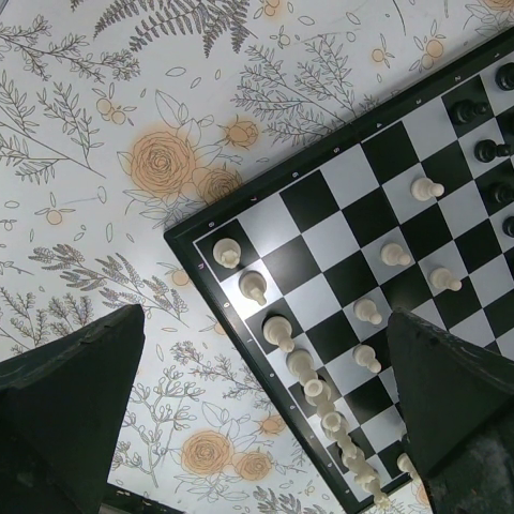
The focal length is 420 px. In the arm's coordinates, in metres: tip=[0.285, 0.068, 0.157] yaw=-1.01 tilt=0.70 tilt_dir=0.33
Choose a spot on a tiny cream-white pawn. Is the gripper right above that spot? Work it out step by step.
Tiny cream-white pawn: pixel (424, 190)
Where the gripper would land: (231, 260)
Gap right in the picture ≈ 0.133 m
Gap up in the picture ≈ 0.042 m
Picture right, in the arm's axes = (cos(yaw), sin(yaw)) = (cos(-1.01), sin(-1.01)) = (0.532, -0.847)
Picture up, in the arm's axes = (-sin(yaw), cos(yaw)) = (0.847, 0.532)
Move = gap right * picture right + gap up * picture up = 0.133 * (0.532, -0.847) + 0.042 * (0.847, 0.532) = (0.106, -0.090) m
Target = tip + move = (0.285, 0.068) + (0.106, -0.090) = (0.391, -0.022) m
Length of the move = sqrt(0.106^2 + (-0.090)^2) = 0.139 m
Lined up (within 0.02 m)? 0.139 >= 0.02, so no
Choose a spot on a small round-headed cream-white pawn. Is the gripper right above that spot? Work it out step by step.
Small round-headed cream-white pawn: pixel (393, 256)
Where the gripper would land: (231, 260)
Gap right in the picture ≈ 0.116 m
Gap up in the picture ≈ -0.004 m
Picture right, in the arm's axes = (cos(yaw), sin(yaw)) = (cos(-1.01), sin(-1.01)) = (0.532, -0.847)
Picture up, in the arm's axes = (-sin(yaw), cos(yaw)) = (0.847, 0.532)
Move = gap right * picture right + gap up * picture up = 0.116 * (0.532, -0.847) + (-0.004) * (0.847, 0.532) = (0.058, -0.100) m
Target = tip + move = (0.285, 0.068) + (0.058, -0.100) = (0.343, -0.032) m
Length of the move = sqrt(0.058^2 + (-0.100)^2) = 0.116 m
Lined up (within 0.02 m)? 0.116 >= 0.02, so no
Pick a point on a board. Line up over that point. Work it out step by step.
Board: pixel (313, 222)
Where the gripper would land: (231, 260)
Gap right in the picture ≈ 0.058 m
Gap up in the picture ≈ 0.020 m
Picture right, in the arm's axes = (cos(yaw), sin(yaw)) = (cos(-1.01), sin(-1.01)) = (0.532, -0.847)
Picture up, in the arm's axes = (-sin(yaw), cos(yaw)) = (0.847, 0.532)
Move = gap right * picture right + gap up * picture up = 0.058 * (0.532, -0.847) + 0.020 * (0.847, 0.532) = (0.048, -0.038) m
Target = tip + move = (0.285, 0.068) + (0.048, -0.038) = (0.333, 0.030) m
Length of the move = sqrt(0.048^2 + (-0.038)^2) = 0.061 m
Already lined up (within 0.02 m)? 0.061 >= 0.02, so no
